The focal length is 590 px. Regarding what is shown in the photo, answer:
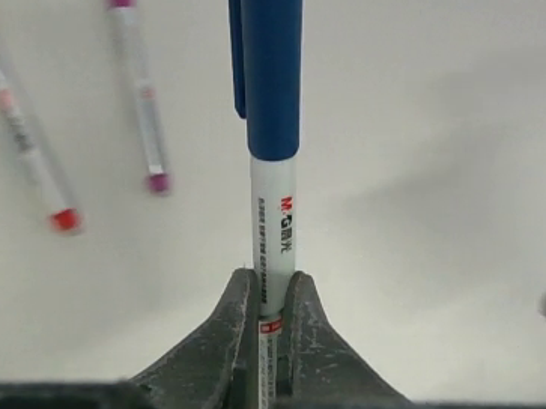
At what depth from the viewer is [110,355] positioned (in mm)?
270

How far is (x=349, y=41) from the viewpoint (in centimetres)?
41.3

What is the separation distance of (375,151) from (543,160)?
0.201 m

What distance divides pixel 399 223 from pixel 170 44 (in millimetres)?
183

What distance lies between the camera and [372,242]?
372mm

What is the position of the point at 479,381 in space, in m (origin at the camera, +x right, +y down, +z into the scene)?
(0.139, 0.120, 0.388)

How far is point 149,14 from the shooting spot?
333mm

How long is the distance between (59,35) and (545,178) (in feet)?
1.311

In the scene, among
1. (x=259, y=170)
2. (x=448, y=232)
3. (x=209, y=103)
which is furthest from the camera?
(x=448, y=232)

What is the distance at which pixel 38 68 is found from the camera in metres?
0.290

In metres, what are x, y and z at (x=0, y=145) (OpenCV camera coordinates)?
(-0.122, -0.027, 0.271)

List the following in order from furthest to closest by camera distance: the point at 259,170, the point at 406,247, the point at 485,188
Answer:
1. the point at 485,188
2. the point at 406,247
3. the point at 259,170

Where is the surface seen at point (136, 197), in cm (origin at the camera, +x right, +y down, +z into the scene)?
(-6.8, -0.3, 29.8)

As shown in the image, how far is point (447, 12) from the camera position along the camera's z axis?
0.486 meters

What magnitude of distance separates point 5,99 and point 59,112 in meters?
0.026

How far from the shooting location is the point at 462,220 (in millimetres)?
425

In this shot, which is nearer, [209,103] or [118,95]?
[118,95]

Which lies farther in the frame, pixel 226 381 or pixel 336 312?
pixel 336 312

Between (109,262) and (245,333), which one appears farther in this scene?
(109,262)

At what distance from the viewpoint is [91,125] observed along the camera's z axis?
0.296 meters

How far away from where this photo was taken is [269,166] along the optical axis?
12.4cm

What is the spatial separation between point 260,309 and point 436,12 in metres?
0.426

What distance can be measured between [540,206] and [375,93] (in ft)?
0.612
